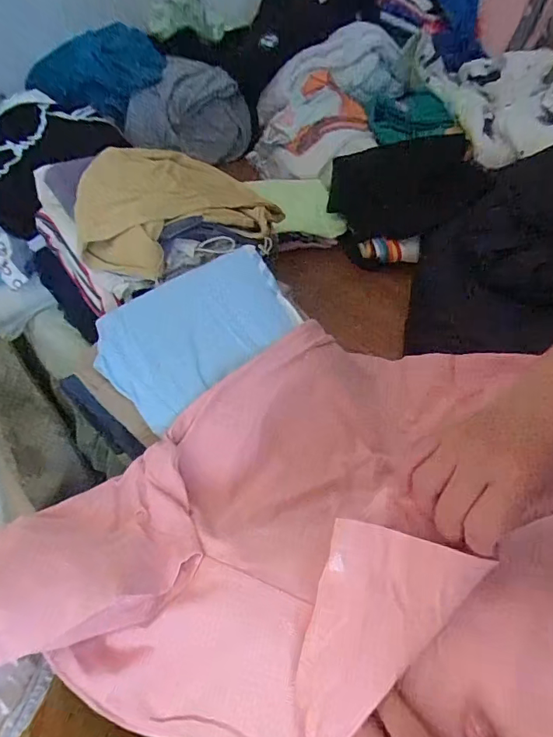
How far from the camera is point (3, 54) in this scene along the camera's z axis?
1080 millimetres

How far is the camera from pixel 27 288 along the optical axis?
28.65 inches

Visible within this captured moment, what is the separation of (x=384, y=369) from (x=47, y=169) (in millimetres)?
539

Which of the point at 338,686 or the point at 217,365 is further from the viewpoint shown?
the point at 217,365

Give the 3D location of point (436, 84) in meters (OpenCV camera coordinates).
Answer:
(0.430, -0.764, 1.239)

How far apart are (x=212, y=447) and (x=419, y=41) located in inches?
55.06

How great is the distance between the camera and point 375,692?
0.925 feet

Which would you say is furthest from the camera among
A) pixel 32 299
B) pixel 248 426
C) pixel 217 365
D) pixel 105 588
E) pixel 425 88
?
pixel 425 88

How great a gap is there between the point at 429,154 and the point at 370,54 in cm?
47.0

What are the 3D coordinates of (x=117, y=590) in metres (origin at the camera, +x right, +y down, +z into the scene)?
(-0.115, 0.161, 0.335)

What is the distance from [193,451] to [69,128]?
2.221ft

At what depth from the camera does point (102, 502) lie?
0.402 metres

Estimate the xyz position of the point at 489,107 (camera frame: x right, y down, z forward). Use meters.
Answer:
(0.517, -0.633, 1.118)

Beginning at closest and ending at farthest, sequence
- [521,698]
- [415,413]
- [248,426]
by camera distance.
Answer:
[521,698] < [248,426] < [415,413]

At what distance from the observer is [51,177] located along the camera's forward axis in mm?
632

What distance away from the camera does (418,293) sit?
0.889m

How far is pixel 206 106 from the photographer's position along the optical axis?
1.077 m

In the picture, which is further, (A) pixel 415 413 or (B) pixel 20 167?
(B) pixel 20 167

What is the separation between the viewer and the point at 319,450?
0.478m

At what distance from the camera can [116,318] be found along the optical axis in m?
0.501

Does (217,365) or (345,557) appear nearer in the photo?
(345,557)

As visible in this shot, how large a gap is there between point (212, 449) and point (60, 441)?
603mm

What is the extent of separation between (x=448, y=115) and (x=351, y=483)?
1090 mm
